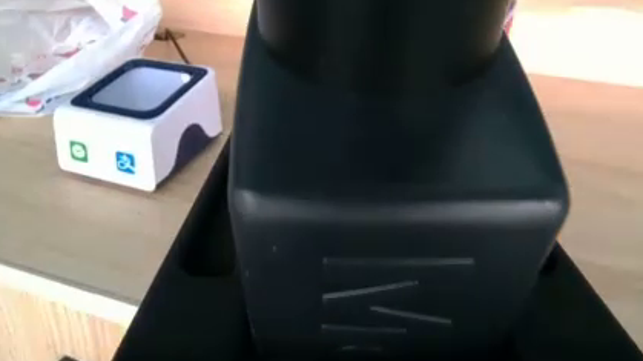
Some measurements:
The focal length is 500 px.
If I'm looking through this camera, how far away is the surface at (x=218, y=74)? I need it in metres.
0.602 m
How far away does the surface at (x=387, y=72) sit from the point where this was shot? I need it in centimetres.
6.0 cm
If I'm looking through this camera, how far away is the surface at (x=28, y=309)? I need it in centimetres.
32.0 cm
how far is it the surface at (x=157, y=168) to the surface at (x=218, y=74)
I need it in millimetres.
256 mm
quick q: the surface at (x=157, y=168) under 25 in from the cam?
Yes
